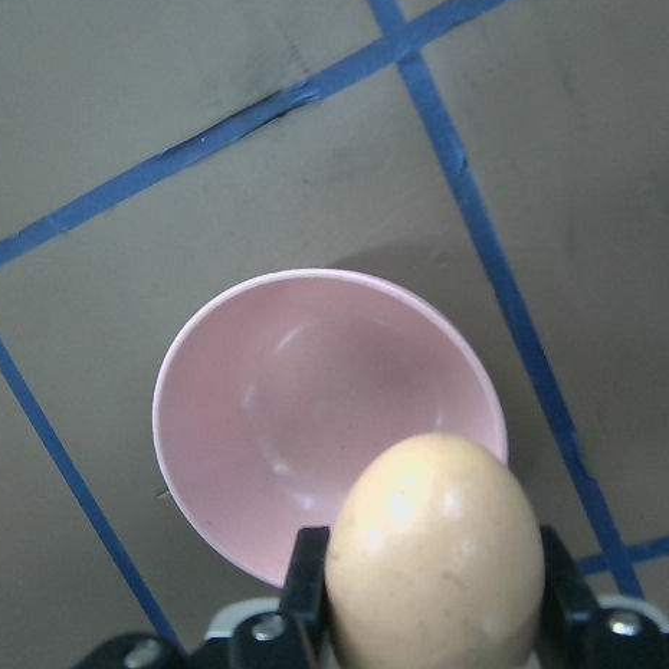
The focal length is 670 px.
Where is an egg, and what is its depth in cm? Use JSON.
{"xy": [435, 571], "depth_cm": 12.3}
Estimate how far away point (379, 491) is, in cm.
13.6
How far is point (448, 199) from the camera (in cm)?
26.7
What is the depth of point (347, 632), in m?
0.128
